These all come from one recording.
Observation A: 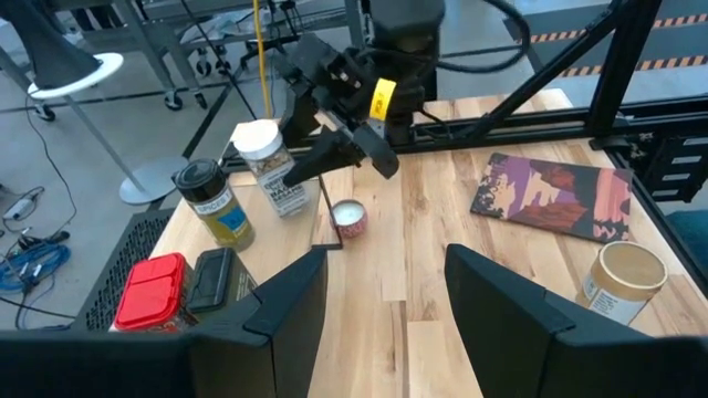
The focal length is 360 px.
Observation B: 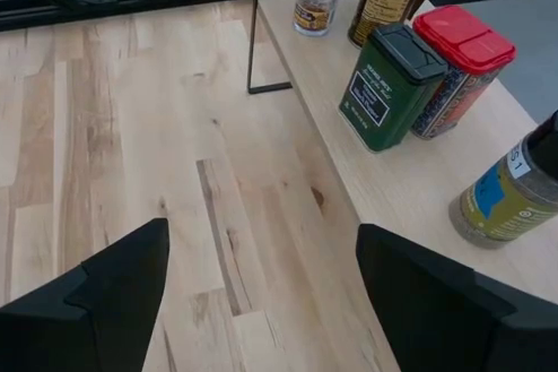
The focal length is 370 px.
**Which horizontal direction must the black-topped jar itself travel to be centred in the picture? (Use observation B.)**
left

